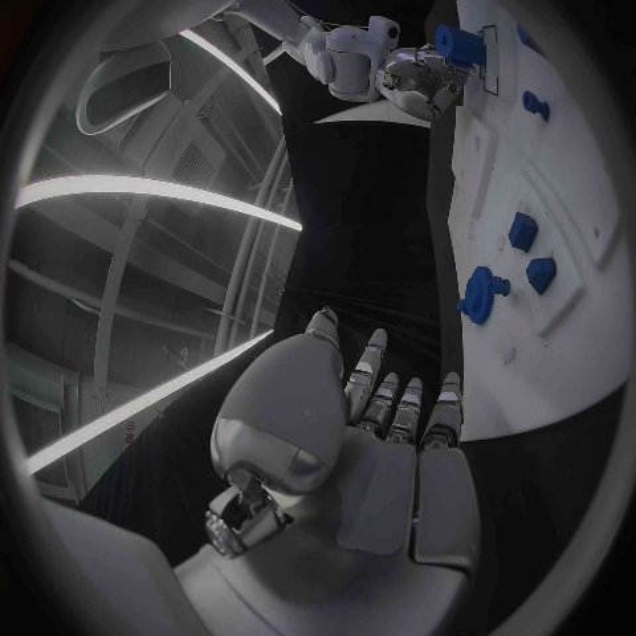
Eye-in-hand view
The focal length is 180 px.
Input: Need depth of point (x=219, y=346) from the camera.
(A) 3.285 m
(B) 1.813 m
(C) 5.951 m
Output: (B)
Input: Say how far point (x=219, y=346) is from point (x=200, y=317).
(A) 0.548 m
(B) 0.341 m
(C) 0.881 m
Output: (B)
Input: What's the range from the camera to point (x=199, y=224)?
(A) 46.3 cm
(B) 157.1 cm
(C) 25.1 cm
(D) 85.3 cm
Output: (B)
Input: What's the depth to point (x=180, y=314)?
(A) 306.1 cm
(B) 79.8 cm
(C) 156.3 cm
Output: (C)
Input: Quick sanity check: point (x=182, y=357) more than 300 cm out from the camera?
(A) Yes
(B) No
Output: (B)
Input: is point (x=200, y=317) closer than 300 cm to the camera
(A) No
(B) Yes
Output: (B)
